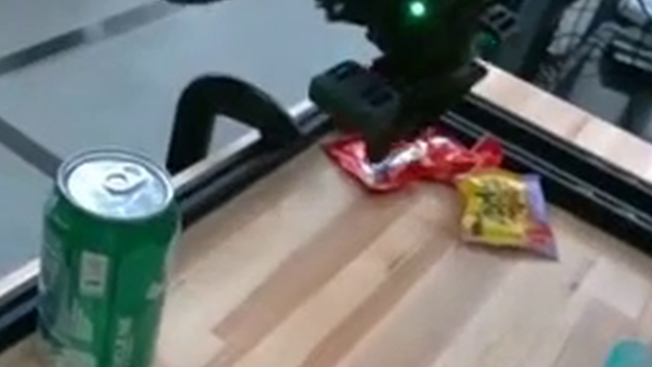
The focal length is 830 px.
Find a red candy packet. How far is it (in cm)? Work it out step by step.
Location: (426, 156)
Edges: (338, 166), (501, 152)
Size in pixels = √((501 − 338)² + (166 − 152)²) = 164 px
Actual size ≈ 13.9 cm
Distance from the camera = focal length × actual size ÷ size in pixels = 830 × 13.9 ÷ 164 = 70.3 cm
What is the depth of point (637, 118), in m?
2.557
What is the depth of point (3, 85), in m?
2.249
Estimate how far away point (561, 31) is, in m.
2.562
